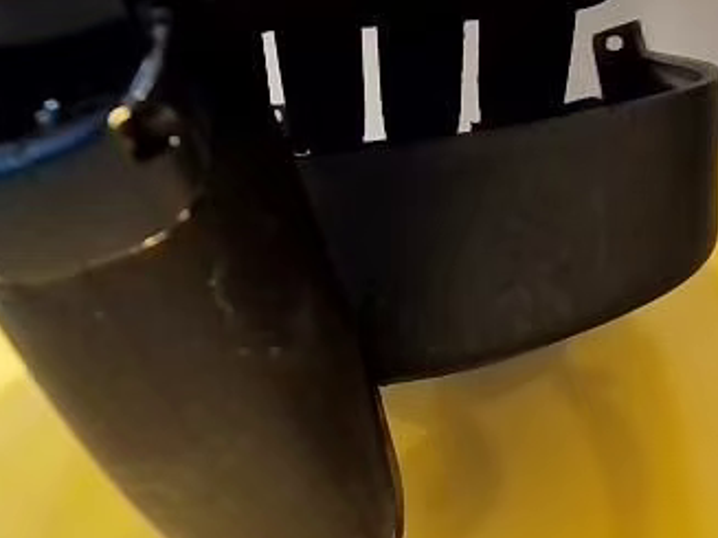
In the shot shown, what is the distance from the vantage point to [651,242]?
0.090 meters

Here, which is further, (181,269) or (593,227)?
(593,227)

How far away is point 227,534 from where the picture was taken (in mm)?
72

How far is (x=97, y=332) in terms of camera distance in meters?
0.059

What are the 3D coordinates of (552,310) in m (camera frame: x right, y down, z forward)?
(0.025, 0.005, 0.087)

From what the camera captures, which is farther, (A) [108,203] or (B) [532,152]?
(B) [532,152]

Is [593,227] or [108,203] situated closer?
[108,203]

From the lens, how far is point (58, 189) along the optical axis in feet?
0.172

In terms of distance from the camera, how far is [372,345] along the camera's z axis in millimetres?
85

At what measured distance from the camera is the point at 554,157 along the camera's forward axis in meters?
0.081

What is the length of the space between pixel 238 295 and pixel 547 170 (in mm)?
43

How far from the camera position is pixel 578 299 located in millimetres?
87

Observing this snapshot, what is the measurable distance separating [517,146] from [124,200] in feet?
0.155

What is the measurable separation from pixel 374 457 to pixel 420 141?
0.124 feet

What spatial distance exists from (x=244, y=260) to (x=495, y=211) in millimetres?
36

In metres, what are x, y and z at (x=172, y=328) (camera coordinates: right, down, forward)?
(-0.017, 0.005, 0.059)

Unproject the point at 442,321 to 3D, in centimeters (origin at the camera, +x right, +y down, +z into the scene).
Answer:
(1.1, 0.7, 8.5)

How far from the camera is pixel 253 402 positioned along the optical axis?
0.212ft

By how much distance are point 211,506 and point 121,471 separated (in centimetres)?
1.0

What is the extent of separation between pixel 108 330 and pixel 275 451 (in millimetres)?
21

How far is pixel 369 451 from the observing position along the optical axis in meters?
0.076
